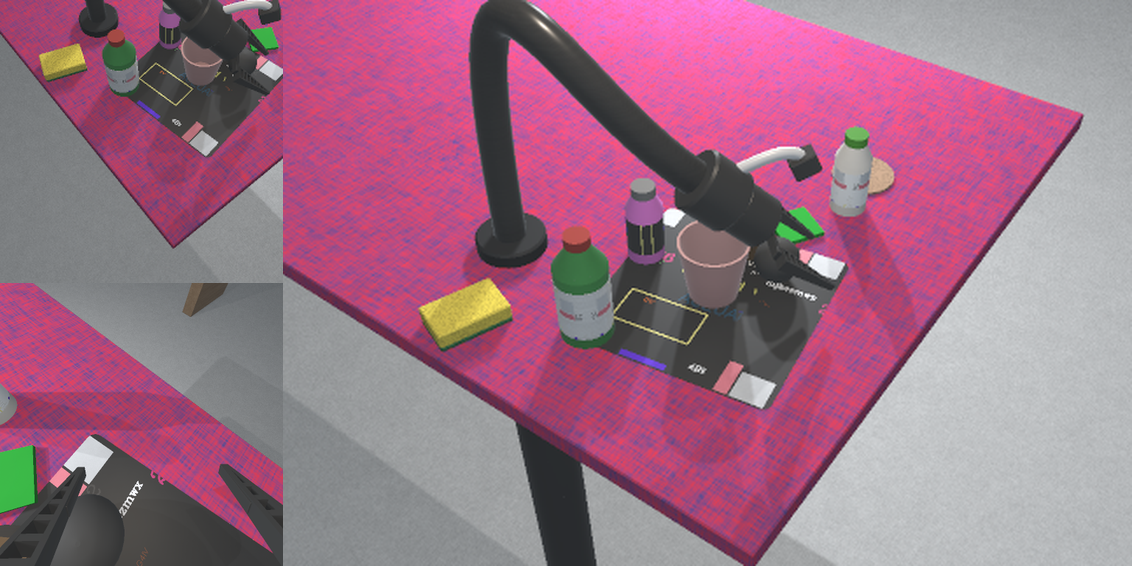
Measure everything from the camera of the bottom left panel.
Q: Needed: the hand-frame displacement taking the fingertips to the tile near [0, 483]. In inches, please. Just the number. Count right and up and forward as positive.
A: [-5.4, -1.4, +1.0]
